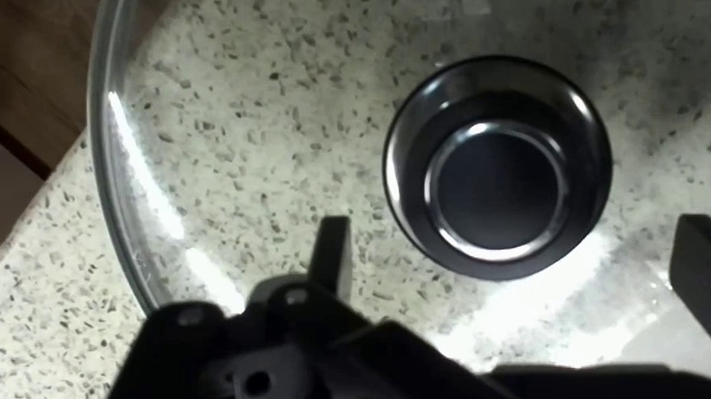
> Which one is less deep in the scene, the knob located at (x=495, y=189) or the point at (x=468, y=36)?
knob located at (x=495, y=189)
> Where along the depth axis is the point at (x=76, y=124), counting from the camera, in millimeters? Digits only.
1164
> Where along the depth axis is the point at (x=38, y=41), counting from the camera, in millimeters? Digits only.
1142
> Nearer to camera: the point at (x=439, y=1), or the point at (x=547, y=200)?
point at (x=547, y=200)
